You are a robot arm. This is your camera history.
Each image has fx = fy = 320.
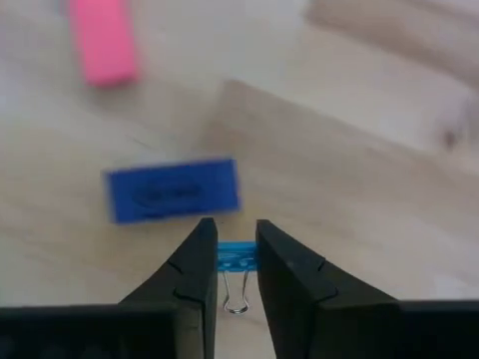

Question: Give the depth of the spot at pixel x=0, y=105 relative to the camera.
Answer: 123 millimetres

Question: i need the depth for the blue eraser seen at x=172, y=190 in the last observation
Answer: 125 millimetres

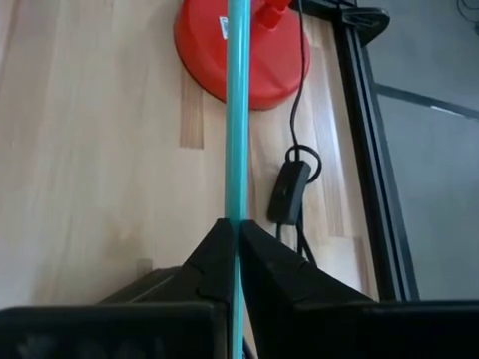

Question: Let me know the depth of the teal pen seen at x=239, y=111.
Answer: 103 millimetres

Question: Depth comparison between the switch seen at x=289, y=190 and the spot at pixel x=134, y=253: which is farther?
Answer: the switch seen at x=289, y=190

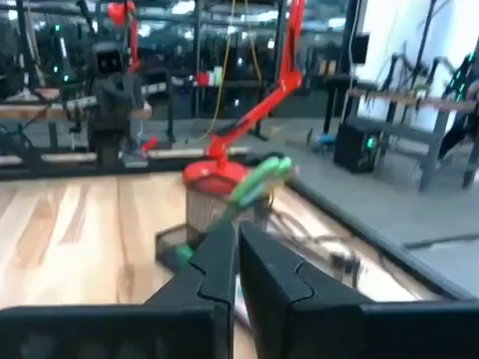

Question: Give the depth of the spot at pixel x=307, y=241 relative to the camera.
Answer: 502 millimetres

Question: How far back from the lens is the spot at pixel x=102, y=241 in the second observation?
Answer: 233 millimetres

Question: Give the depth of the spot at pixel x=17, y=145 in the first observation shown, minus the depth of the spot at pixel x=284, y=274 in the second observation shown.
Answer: 55 millimetres

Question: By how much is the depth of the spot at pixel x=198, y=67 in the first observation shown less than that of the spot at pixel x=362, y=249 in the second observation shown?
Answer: 215 millimetres

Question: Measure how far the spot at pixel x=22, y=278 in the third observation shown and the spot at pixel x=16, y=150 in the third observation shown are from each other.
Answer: 367 millimetres

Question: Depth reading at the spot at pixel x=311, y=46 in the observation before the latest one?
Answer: 398 millimetres

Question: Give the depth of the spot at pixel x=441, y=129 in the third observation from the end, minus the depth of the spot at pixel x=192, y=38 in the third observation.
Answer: -4456 millimetres

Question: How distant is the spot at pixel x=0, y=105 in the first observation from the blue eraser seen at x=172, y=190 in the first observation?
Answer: 79 millimetres

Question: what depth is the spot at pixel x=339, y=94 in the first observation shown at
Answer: 133 millimetres

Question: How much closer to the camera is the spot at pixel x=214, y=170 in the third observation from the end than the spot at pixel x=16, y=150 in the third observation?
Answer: 492 millimetres

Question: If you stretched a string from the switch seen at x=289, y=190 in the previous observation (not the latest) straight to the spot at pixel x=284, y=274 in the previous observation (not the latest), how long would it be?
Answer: 227 millimetres

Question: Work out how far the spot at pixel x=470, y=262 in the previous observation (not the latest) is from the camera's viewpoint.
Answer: 1793 millimetres

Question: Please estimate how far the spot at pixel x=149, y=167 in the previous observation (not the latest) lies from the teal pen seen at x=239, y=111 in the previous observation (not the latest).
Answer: 179 millimetres

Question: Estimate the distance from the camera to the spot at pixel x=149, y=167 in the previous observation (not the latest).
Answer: 265 millimetres

